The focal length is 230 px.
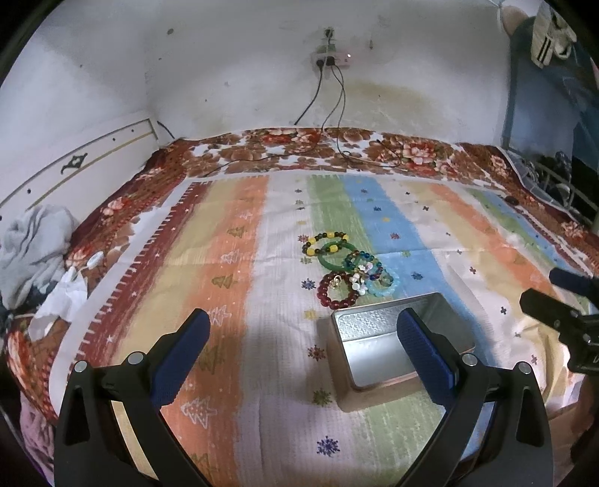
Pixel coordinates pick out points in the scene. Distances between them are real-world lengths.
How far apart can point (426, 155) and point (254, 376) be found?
3.558ft

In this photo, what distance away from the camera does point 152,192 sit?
2.066ft

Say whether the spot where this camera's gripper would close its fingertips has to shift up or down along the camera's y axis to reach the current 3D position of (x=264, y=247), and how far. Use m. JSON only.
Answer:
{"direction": "up", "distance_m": 0.035}

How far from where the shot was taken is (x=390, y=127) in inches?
40.25

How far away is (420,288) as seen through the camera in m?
0.340

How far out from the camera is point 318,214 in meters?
0.519

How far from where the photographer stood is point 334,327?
8.60 inches

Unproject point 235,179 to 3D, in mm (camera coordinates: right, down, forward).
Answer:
(-217, -216, 692)

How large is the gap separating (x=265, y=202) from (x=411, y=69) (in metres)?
1.054

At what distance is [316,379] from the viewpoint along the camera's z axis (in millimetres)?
226

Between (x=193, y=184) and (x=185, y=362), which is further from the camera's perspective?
(x=193, y=184)

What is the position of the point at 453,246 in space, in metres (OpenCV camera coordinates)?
(0.327, -0.001, 0.426)

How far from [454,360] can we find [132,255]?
20.85 inches

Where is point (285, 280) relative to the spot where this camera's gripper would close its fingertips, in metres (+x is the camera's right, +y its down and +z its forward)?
(-0.028, 0.017, 0.225)

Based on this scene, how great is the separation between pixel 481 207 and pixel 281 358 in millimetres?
766

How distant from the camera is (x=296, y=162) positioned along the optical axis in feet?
2.734

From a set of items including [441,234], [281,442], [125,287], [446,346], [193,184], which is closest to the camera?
[446,346]

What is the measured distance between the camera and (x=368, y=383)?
0.218 m

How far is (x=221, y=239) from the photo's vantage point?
438 millimetres

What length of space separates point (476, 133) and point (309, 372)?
4.962 ft

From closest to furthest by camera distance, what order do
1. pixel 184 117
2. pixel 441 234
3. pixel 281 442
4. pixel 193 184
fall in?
pixel 281 442 < pixel 441 234 < pixel 193 184 < pixel 184 117

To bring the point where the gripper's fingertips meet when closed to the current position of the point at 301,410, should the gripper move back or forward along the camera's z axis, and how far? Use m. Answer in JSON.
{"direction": "forward", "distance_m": 0.064}

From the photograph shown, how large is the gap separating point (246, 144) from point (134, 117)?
0.636 metres

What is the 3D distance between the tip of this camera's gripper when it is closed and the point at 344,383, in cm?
11.1

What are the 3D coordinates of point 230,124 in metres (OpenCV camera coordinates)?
(-0.375, -0.629, 1.023)

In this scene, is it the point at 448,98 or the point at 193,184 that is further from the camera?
the point at 448,98

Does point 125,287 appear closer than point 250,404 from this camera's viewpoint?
No
